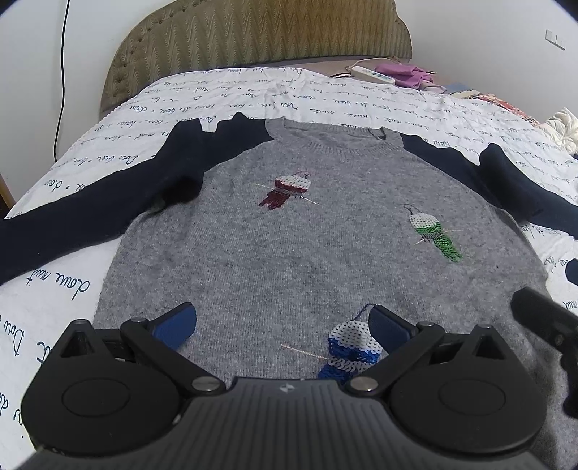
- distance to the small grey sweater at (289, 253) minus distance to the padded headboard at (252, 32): -0.62 m.
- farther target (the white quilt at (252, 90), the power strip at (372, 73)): The power strip.
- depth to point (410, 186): 0.29 m.
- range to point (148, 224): 0.22 m.
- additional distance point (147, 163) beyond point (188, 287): 0.12 m.
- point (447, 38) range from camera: 1.35 m.
